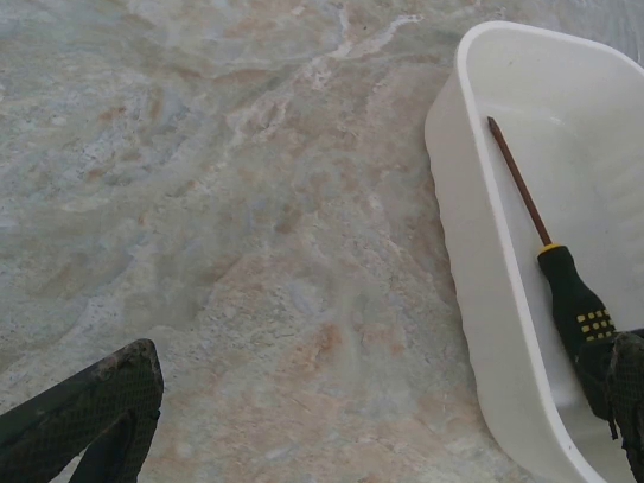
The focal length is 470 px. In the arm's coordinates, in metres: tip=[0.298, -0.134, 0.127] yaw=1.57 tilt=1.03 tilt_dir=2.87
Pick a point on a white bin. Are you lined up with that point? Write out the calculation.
White bin: pixel (457, 260)
Going straight down, the gripper lands at: (270, 408)
Offset right in the picture ≈ 0.087 m
Offset up in the picture ≈ 0.072 m
Picture right, in the arm's axes = (cos(yaw), sin(yaw)) = (cos(1.57), sin(1.57)) = (0.001, 1.000)
Picture up, in the arm's axes = (-sin(yaw), cos(yaw)) = (-1.000, 0.001)
Move = offset right × picture right + offset up × picture up = 0.087 × (0.001, 1.000) + 0.072 × (-1.000, 0.001) = (-0.072, 0.087) m
Goal = tip + move = (0.298, -0.134) + (-0.072, 0.087) = (0.226, -0.047) m
Distance to move = √((-0.072)² + 0.087²) = 0.113 m
Lined up (within 0.02 m)? 0.113 ≥ 0.02, so no
